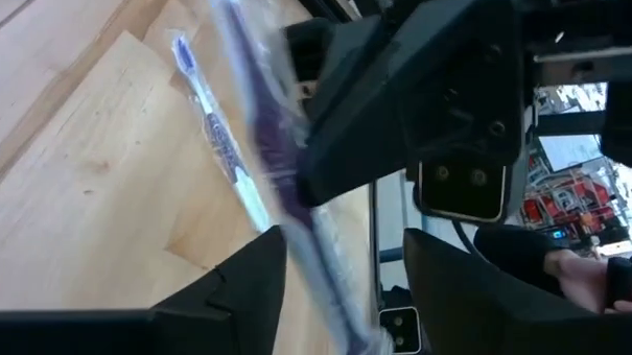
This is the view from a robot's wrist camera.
1. Looking at this photo, what's the depth of the toothbrush at column 293, row 211? Give it in centimetres. Return JSON.
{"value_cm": 8.8}
2. Say whether the point at column 174, row 285 sits closer to the lens than the point at column 159, row 97 does. Return JSON.
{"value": true}
3. The point at column 278, row 304 is how far from the camera? Give it in centimetres. Return JSON.
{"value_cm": 9.2}
4. What is the true 3D distance from the point at column 159, row 97 to the point at column 5, row 342? Give it in centimetres. Return JSON.
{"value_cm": 24.2}
5. Compare the point at column 188, row 174 with the point at column 27, row 195: which one is closer to the camera? Return JSON.
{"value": "point at column 27, row 195"}
6. I want to know how far the point at column 193, row 291 is from the camera. Give it in centimetres. Return JSON.
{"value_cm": 6.4}
7. Give me the range from the camera to the point at column 5, row 342. Give it in centimetres. Return JSON.
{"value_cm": 3.6}
